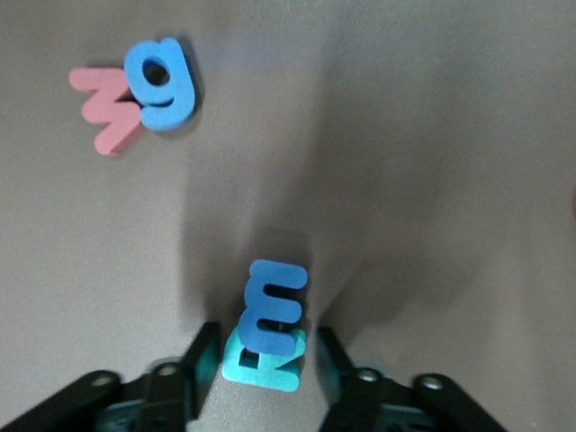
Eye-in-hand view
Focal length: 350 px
How far does the camera sit from the spot at (x=493, y=124) in cm?

13.5

I'm checking: the spot at (x=548, y=246) further than 20cm from the camera?

no

Based on this photo, what's the distance between the spot at (x=184, y=283) and the teal letter at (x=266, y=371) in cm?

5.2

how about the teal letter at (x=266, y=371), is it farther than 34cm from the camera

no

How far does the spot at (x=162, y=215) sit from the spot at (x=418, y=238) in cm?

10.7

